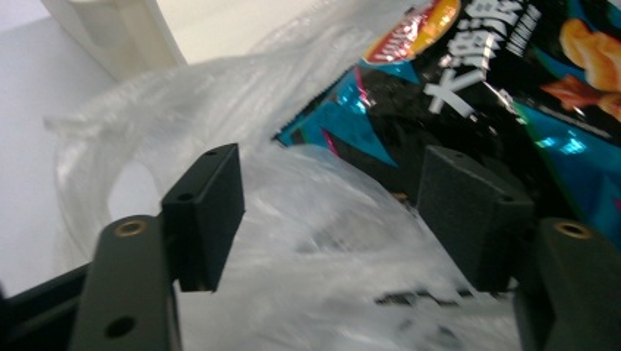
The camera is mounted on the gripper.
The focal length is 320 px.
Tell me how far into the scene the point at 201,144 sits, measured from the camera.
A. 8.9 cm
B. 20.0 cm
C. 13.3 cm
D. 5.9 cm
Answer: B.
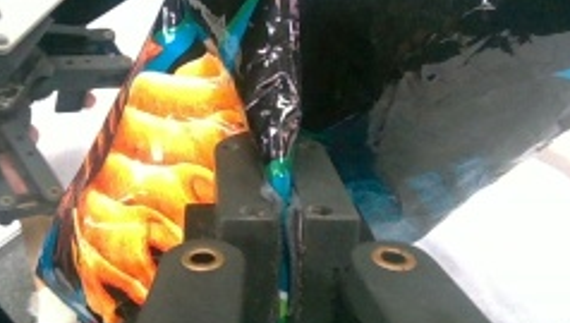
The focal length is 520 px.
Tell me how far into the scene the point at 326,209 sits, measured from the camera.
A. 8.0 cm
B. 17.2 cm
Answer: A.
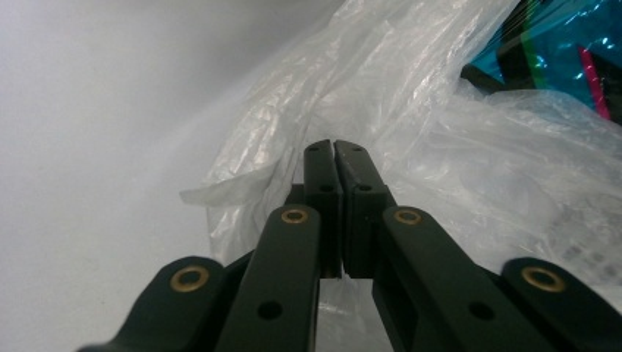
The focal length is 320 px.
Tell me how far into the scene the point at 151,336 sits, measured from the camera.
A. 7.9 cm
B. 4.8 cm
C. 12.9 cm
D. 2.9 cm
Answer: B.
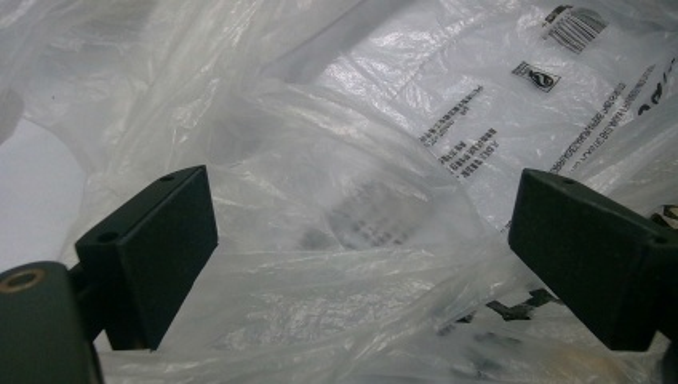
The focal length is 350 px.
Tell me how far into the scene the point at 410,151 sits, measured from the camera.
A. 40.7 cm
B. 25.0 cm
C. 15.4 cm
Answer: C.
